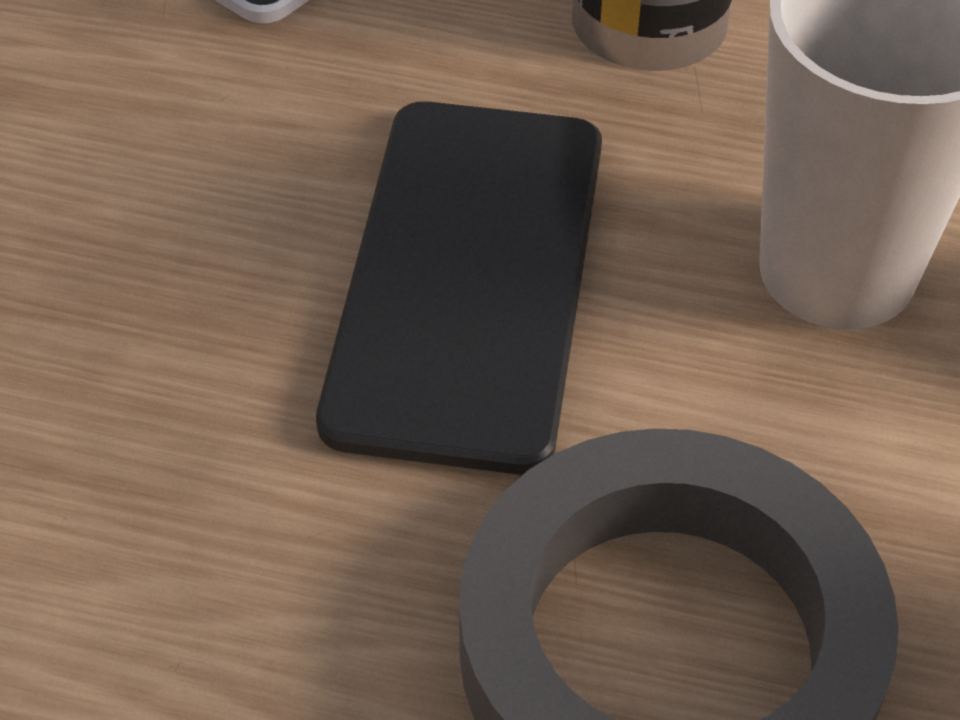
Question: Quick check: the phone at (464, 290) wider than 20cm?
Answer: No.

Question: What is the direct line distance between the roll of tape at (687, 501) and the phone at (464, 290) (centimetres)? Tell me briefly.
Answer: 10.5cm or so.

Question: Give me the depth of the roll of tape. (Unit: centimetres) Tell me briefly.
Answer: 48.6cm.

